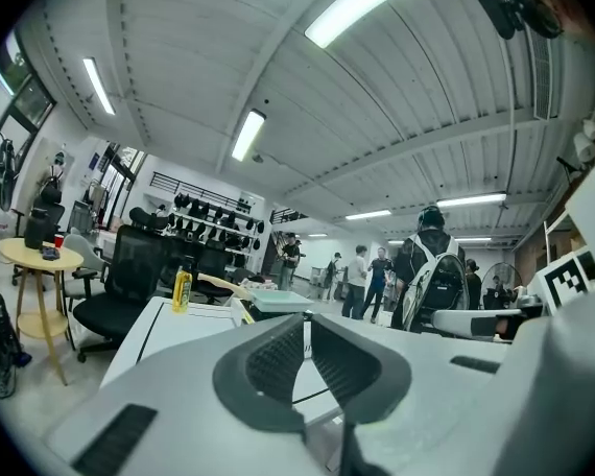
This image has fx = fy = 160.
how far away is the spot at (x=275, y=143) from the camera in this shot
2.41 metres
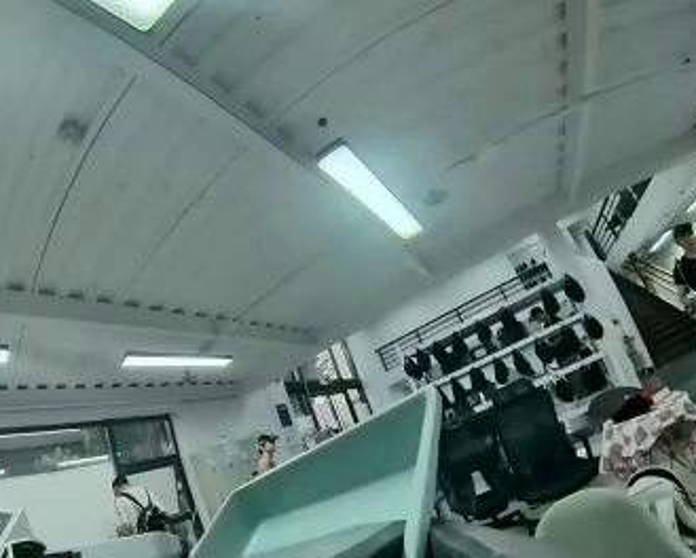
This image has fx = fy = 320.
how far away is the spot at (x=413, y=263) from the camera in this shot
3.40 metres
